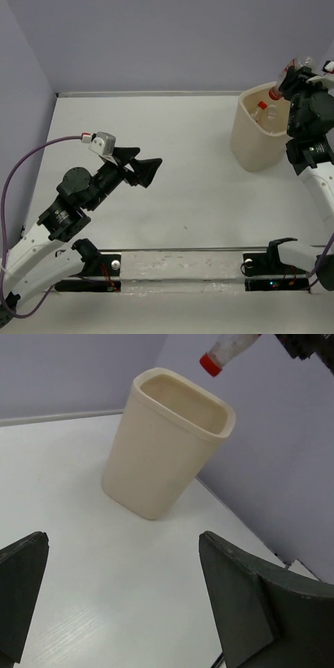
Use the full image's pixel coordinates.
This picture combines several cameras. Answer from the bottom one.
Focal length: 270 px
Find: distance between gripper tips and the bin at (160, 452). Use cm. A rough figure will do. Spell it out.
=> thirty-nine centimetres
